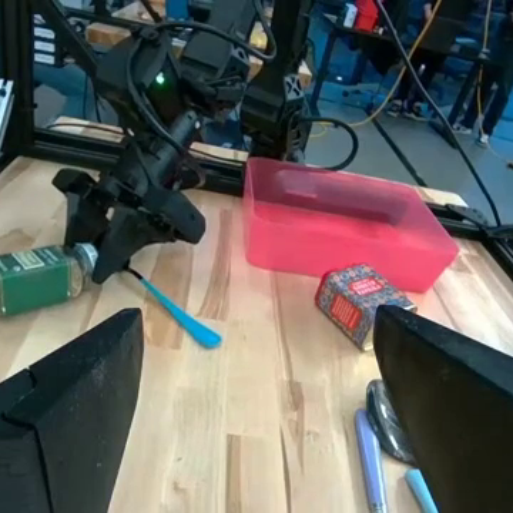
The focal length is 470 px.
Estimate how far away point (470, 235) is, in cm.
72.9
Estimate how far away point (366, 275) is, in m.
0.500
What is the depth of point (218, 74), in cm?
46.9
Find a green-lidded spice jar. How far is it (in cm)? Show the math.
Pixel: (30, 280)
Opposite edges: (31, 249), (41, 307)
Span in the image = sqrt((41 - 31)^2 + (307 - 249)^2) = 59 px
True span ≈ 5.2 cm
Depth = focal length * true span / span in the image = 470 * 5.2 / 59 = 41.4 cm
